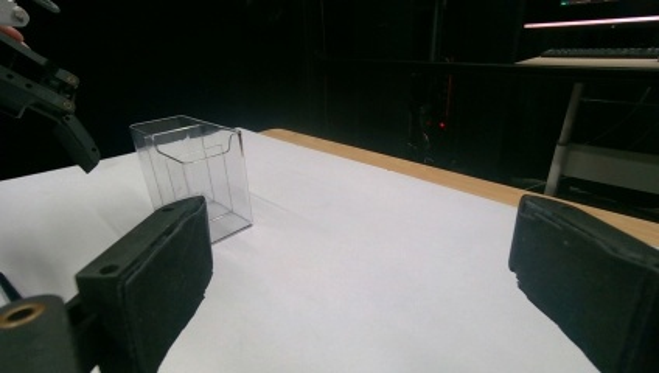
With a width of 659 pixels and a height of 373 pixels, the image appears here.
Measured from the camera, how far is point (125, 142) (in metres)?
1.077

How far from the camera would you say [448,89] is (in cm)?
205.5

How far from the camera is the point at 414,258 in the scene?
30.0 cm

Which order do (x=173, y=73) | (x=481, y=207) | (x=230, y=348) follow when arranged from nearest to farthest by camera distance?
1. (x=230, y=348)
2. (x=481, y=207)
3. (x=173, y=73)

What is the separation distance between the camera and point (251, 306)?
0.252 meters

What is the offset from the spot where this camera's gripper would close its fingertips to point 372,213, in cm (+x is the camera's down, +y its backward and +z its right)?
(2.4, -26.4, 3.9)

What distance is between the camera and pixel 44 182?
482mm

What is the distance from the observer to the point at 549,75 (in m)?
0.940

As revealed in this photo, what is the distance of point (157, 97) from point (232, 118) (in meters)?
0.310

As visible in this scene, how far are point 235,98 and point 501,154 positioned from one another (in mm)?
1303

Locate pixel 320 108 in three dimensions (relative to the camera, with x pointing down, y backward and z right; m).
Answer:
(-0.389, -1.679, -0.039)

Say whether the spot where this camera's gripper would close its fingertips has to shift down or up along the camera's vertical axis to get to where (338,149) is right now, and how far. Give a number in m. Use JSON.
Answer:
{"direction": "up", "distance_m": 0.075}

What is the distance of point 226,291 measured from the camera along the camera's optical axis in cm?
26.8

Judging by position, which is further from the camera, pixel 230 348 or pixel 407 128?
pixel 407 128

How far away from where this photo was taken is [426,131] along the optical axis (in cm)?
200.2

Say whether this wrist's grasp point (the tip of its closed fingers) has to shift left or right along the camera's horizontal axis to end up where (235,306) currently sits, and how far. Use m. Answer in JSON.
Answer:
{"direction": "left", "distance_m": 0.079}

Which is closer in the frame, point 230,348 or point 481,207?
point 230,348

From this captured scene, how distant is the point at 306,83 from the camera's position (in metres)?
1.582

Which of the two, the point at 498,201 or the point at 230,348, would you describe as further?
the point at 498,201

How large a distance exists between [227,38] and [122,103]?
476 mm

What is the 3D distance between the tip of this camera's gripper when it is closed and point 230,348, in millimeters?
161

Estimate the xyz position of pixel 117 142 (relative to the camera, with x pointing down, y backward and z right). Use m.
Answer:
(-0.139, -1.059, -0.667)

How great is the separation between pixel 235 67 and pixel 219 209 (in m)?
1.167

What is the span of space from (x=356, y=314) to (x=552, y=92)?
6.658 ft

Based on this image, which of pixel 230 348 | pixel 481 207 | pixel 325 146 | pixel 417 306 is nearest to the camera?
pixel 230 348

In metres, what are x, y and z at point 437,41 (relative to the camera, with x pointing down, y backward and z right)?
(-0.840, -1.946, 0.629)

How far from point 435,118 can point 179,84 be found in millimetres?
1506
